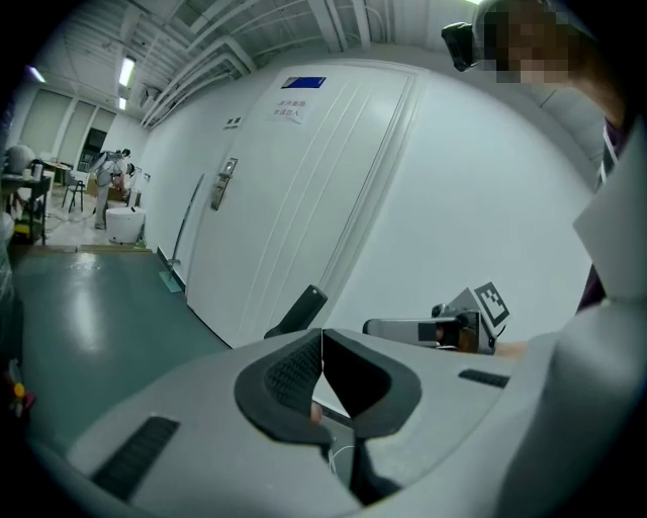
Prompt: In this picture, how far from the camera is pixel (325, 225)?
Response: Maybe 64.6 cm.

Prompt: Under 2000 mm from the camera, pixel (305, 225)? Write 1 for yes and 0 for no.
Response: 1

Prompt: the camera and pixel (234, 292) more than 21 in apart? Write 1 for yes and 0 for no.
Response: 1

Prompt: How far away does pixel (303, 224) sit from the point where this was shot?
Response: Looks like 67.0 cm.

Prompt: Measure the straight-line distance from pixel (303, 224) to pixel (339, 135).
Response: The distance is about 47.2 cm.

